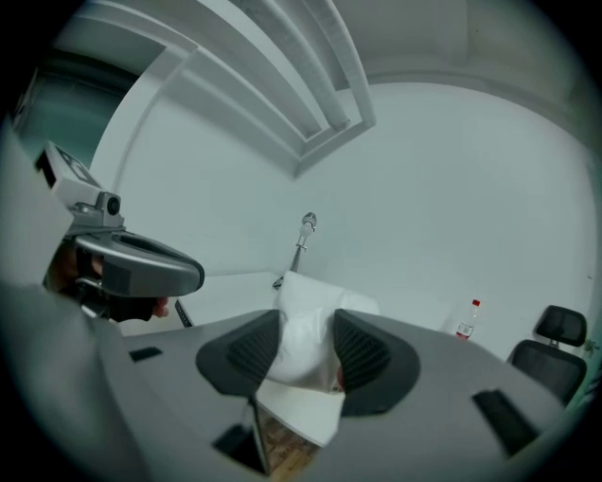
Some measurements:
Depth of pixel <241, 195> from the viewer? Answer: It's about 73.6 cm away.
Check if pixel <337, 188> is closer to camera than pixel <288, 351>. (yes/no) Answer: No
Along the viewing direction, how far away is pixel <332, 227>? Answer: Its depth is about 81.5 cm.
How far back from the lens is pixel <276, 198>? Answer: About 93.0 cm from the camera.
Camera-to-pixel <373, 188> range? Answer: Somewhere near 70.1 cm.
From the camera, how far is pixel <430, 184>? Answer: Somewhere near 53.6 cm.
